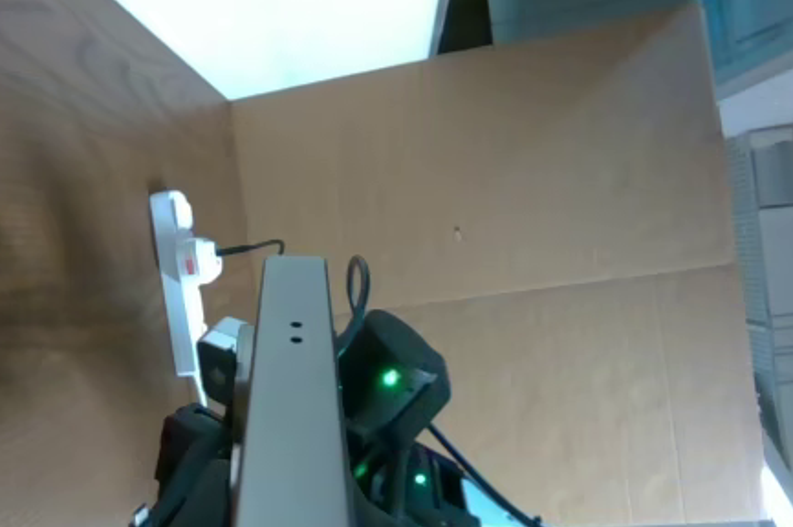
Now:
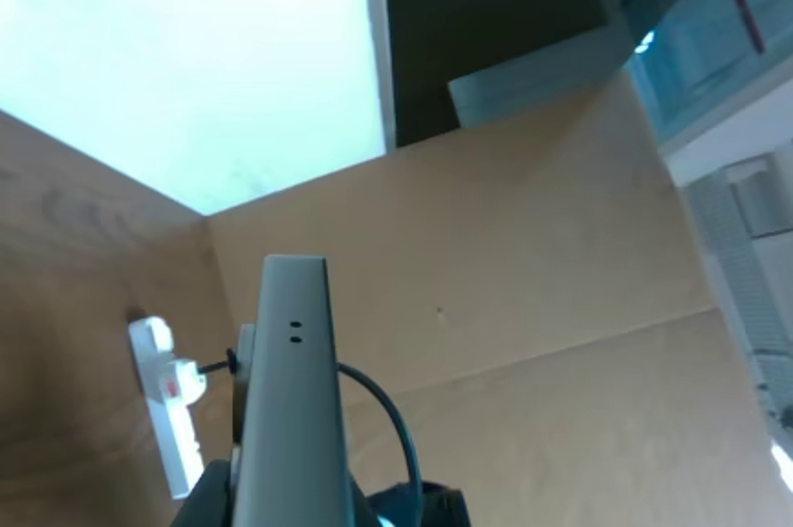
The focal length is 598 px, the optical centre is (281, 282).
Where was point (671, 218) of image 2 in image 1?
[710, 166]
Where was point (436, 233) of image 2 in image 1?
[467, 149]
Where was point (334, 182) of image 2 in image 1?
[368, 81]
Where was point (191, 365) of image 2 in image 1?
[210, 244]
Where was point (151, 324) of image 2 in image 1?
[173, 198]
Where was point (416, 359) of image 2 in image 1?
[425, 275]
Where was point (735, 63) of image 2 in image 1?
[790, 20]
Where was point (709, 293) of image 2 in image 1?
[731, 247]
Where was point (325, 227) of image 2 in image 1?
[352, 128]
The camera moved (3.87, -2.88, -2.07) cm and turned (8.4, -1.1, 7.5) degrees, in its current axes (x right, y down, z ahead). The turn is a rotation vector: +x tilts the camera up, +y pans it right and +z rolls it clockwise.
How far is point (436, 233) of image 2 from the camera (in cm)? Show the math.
In image 1: (467, 149)
Lens distortion: small
With the camera's turn undone = (467, 149) rotated by (-8.4, 1.1, -7.5) degrees = (462, 215)
Parallax in x = 462 − 436 = 26 px
Pixels from centre = 462 − 281 = 181 px
Depth = (focal length × move right − pixels from centre × move ahead) ÷ parallax = (598 × 3.87 − 181 × (-2.07)) ÷ 26 = (2314.26 − (-374.67)) ÷ 26 = 2688.93 ÷ 26 = 103.4 cm
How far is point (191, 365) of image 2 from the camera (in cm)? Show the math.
In image 1: (210, 244)
Lens distortion: small
With the camera's turn undone = (210, 244) rotated by (-8.4, 1.1, -7.5) degrees = (223, 340)
Parallax in x = 223 − 191 = 32 px
Pixels from centre = 223 − 281 = -58 px
Depth = (focal length × move right − pixels from centre × move ahead) ÷ parallax = (598 × 3.87 − (-58) × (-2.07)) ÷ 32 = (2314.26 − 120.06) ÷ 32 = 2194.2 ÷ 32 = 68.6 cm
